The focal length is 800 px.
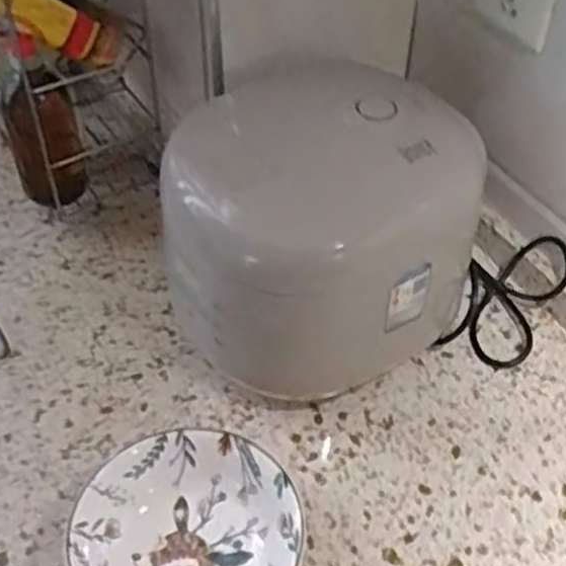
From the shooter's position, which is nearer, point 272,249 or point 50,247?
point 272,249

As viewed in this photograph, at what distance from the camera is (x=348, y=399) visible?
0.731m

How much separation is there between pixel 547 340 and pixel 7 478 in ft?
1.696

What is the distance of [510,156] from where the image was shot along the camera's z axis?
0.794 metres

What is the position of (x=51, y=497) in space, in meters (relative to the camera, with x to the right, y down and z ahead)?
(-0.190, 0.176, 0.659)

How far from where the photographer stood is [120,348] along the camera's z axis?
76.9 cm

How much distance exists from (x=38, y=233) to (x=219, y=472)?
369mm

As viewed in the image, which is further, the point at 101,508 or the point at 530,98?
the point at 530,98

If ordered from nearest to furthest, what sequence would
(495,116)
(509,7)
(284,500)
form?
(284,500) → (509,7) → (495,116)

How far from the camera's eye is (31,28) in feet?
2.380

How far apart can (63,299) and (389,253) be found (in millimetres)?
355

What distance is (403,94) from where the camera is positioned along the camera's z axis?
26.54 inches

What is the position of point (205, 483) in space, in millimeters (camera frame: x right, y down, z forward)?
(-64, 165, 655)

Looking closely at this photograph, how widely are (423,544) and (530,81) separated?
424 mm

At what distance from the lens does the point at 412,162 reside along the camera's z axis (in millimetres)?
645

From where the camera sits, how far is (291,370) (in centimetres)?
67.7

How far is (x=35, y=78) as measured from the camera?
757 mm

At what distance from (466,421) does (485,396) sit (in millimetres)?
37

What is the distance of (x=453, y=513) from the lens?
0.653m

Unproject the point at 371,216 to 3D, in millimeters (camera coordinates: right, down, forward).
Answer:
(69, -52, 625)

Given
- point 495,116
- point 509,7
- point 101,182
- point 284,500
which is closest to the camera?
point 284,500

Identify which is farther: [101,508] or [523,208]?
[523,208]

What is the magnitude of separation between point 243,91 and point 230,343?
227 mm
